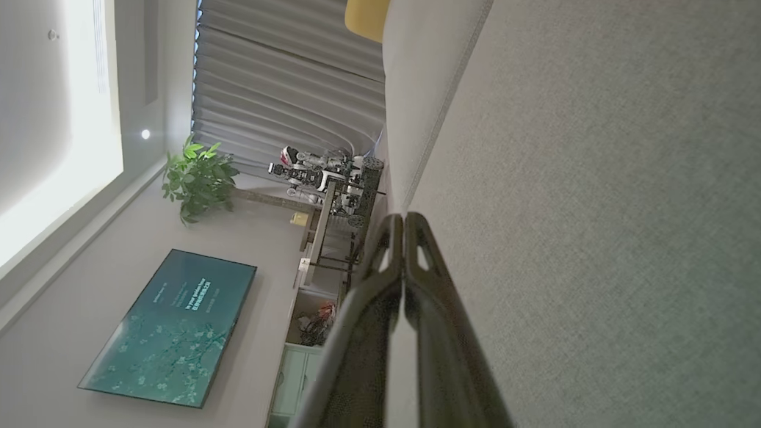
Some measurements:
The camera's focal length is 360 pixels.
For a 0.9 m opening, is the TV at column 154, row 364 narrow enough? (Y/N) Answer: Y
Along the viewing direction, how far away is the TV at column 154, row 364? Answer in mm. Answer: 2352
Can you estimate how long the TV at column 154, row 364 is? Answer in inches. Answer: 46.3
